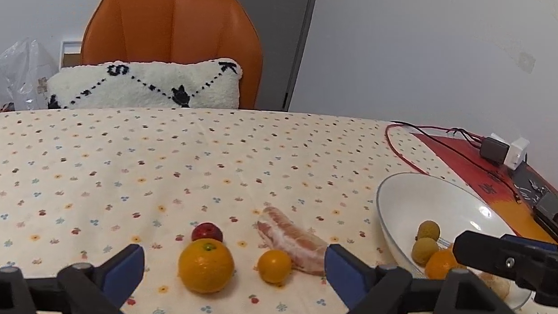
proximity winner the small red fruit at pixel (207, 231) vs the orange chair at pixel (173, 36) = small red fruit
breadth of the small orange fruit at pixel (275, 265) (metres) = 0.027
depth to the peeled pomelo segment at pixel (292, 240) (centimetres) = 26.6
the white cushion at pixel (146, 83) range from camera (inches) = 28.8
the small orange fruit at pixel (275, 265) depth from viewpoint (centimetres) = 24.2
